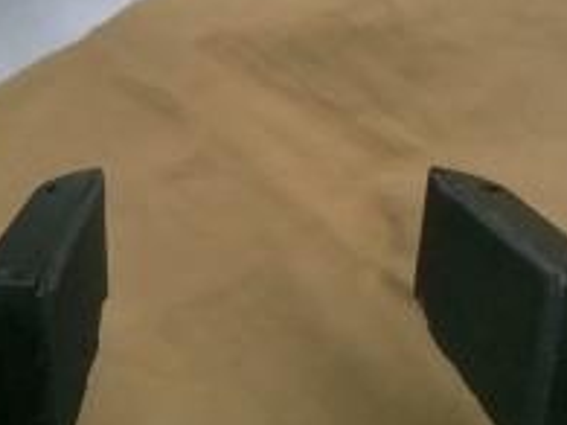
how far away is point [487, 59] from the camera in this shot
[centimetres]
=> I'd say 17.9 centimetres.
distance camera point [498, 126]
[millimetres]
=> It's about 174 millimetres away.
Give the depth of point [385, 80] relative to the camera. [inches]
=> Close to 7.0 inches.
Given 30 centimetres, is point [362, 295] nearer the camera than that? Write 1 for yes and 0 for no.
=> 1
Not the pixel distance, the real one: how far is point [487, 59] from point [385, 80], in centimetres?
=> 2.8 centimetres or so.
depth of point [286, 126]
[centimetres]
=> Estimated at 17.7 centimetres.
